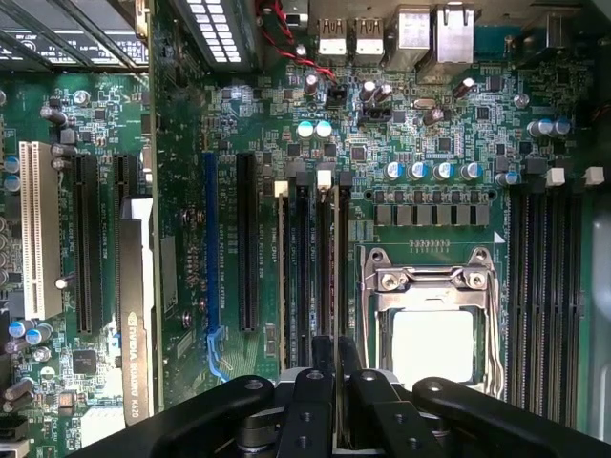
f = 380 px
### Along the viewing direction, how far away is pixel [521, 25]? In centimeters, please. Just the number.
18.2

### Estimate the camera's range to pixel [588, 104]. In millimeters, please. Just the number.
200

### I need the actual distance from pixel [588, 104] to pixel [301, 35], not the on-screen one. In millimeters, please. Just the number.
158

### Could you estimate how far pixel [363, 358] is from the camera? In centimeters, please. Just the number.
19.6

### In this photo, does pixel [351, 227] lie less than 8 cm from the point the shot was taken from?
No.

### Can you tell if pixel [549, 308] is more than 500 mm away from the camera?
No.

